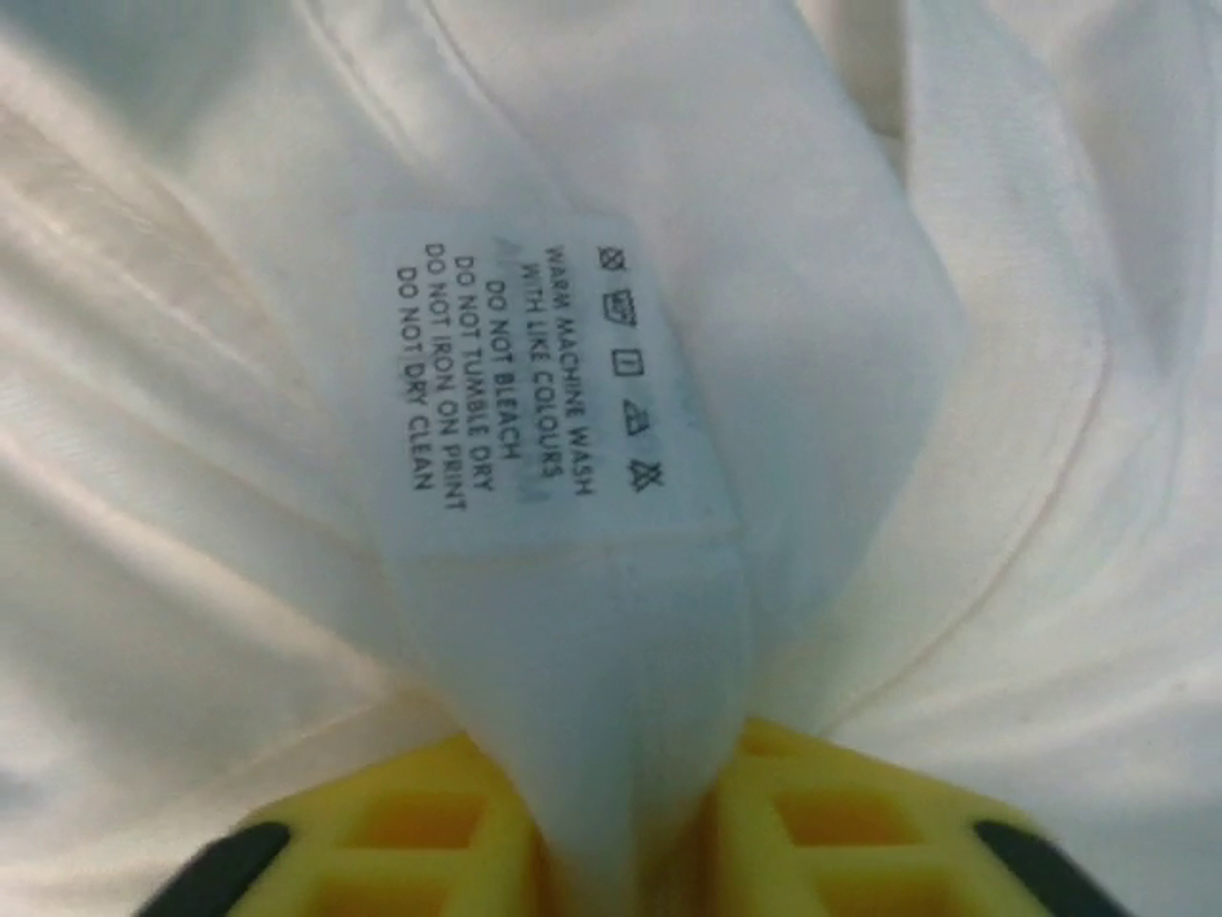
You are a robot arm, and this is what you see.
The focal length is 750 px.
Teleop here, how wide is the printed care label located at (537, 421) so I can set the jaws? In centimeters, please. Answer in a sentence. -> The breadth of the printed care label located at (537, 421) is about 2.7 cm.
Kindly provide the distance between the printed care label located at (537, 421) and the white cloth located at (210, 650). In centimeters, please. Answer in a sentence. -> In the real scene, the printed care label located at (537, 421) and the white cloth located at (210, 650) are separated by 3.9 cm, point to point.
